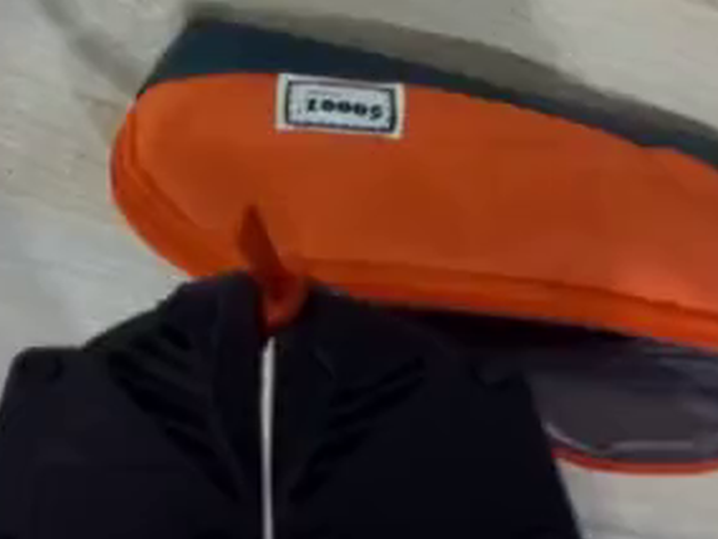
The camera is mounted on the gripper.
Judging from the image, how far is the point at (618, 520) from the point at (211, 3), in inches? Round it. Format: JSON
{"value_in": 11}
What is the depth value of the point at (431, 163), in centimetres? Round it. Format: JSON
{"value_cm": 26}
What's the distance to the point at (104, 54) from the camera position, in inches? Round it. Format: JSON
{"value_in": 12}
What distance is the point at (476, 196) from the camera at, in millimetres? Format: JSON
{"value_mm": 258}
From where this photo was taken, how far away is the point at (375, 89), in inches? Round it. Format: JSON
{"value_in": 11}
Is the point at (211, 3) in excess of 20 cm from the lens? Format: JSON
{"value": true}
